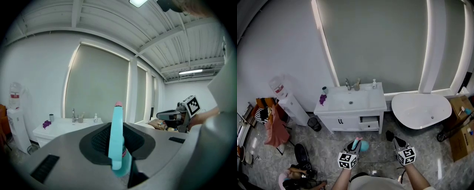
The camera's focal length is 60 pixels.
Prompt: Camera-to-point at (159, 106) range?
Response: I'd say 244 cm.

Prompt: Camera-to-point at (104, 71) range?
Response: I'd say 127 cm.

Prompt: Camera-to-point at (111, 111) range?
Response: I'd say 134 cm.

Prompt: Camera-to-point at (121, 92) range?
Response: I'd say 151 cm.

